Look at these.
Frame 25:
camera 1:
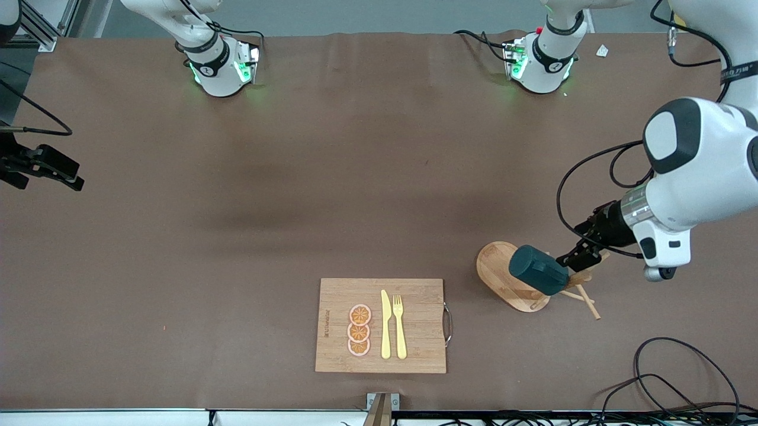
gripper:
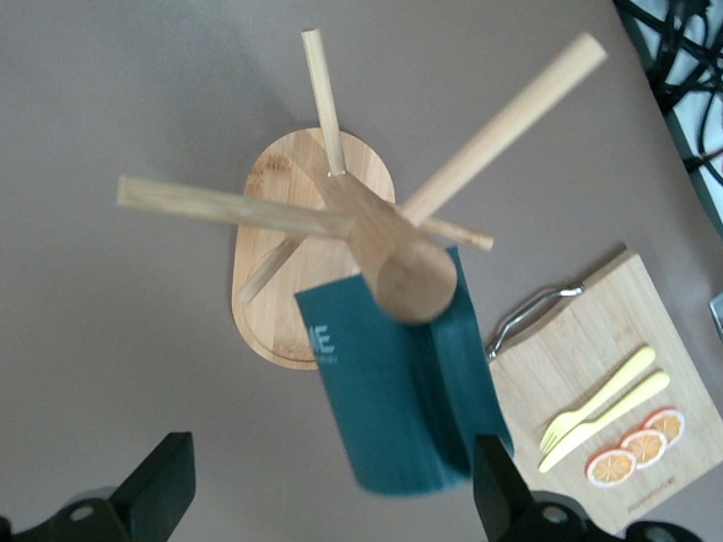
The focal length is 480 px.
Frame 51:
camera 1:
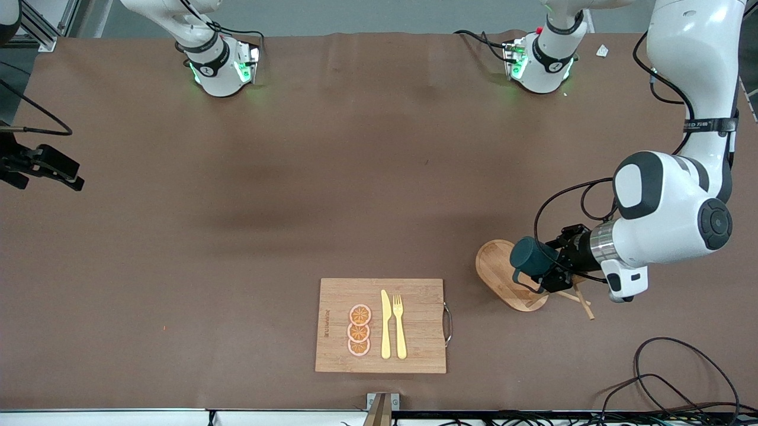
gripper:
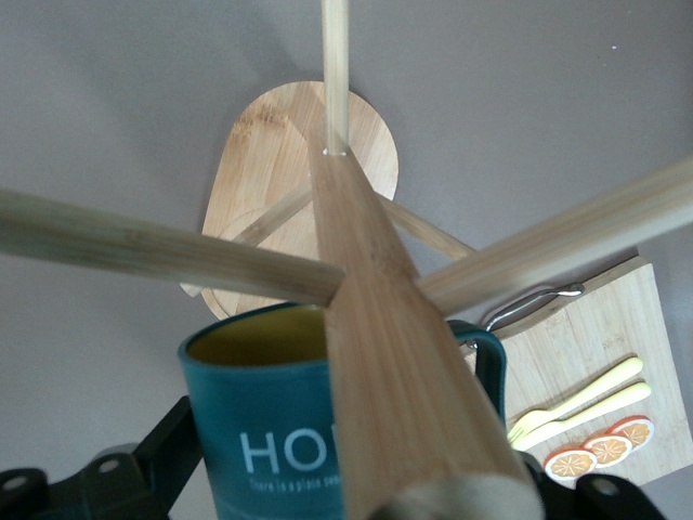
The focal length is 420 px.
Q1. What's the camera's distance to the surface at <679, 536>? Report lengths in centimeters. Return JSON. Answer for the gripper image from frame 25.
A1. {"value_cm": 9.3}

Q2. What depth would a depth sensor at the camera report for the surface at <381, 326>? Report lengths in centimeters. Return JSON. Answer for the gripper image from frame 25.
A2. {"value_cm": 16.8}

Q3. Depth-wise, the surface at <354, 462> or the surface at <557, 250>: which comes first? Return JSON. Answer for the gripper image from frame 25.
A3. {"value": "surface at <354, 462>"}

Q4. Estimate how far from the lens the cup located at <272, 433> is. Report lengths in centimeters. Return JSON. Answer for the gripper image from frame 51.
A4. {"value_cm": 10.4}

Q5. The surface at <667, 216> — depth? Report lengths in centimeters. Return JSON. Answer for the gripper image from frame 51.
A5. {"value_cm": 6.9}

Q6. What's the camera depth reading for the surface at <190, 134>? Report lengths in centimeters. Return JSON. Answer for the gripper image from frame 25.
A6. {"value_cm": 38.0}

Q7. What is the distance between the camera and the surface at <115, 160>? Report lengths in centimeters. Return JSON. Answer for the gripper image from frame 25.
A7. {"value_cm": 37.6}

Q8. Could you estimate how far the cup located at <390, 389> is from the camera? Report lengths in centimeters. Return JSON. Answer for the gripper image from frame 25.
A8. {"value_cm": 17.0}

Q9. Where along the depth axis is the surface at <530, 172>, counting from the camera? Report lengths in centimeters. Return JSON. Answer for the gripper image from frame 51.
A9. {"value_cm": 34.0}

